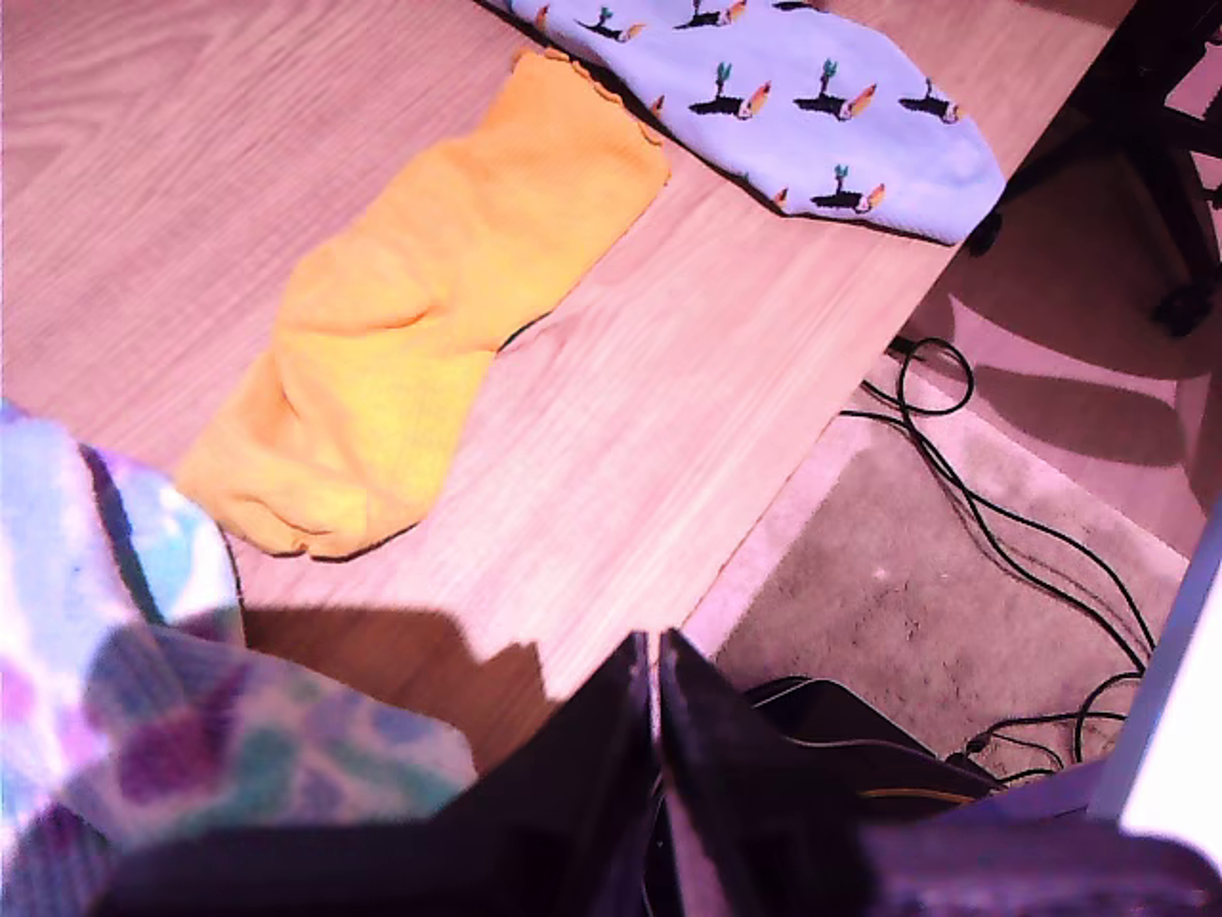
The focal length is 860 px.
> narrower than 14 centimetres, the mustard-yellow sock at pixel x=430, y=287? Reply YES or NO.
YES
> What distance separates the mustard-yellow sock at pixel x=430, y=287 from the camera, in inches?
11.4
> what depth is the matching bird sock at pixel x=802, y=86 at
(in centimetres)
34.9
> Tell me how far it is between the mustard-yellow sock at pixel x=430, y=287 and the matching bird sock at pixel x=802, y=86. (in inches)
6.9
